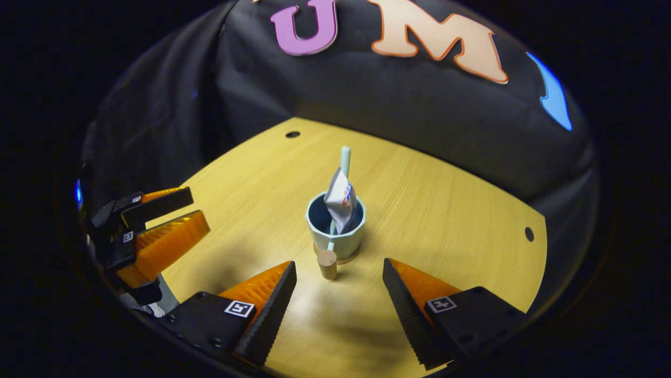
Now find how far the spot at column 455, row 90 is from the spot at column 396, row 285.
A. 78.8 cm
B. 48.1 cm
B.
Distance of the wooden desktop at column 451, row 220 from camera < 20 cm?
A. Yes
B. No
B.
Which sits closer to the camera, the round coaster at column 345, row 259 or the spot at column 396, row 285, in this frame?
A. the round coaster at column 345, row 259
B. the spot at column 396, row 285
B.
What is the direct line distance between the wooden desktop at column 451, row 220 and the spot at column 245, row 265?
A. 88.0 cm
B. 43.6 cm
B.
